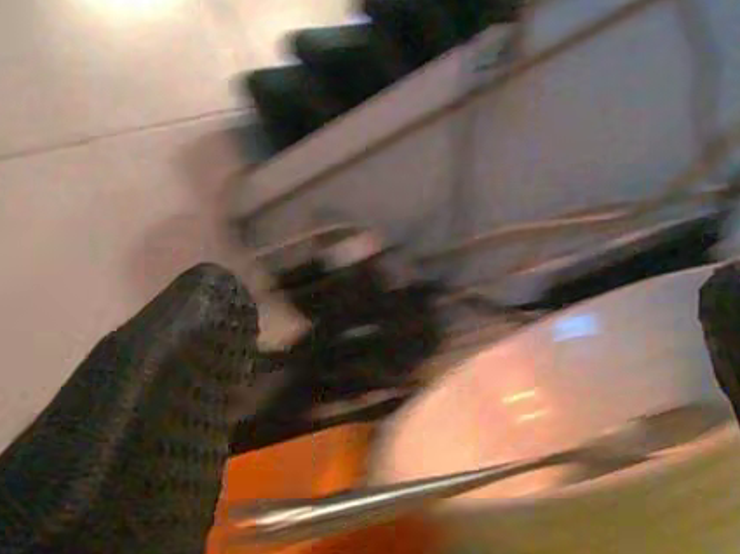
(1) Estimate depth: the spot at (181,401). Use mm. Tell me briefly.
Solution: Looking through the camera, the spot at (181,401) is about 78 mm away.
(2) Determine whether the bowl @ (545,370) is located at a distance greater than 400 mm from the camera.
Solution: No.
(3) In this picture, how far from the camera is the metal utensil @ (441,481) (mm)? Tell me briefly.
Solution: The metal utensil @ (441,481) lies at roughly 212 mm from the camera.
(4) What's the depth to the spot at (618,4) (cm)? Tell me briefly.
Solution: The z-distance from the camera to the spot at (618,4) is 48.5 cm.
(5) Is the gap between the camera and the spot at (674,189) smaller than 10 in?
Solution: No.
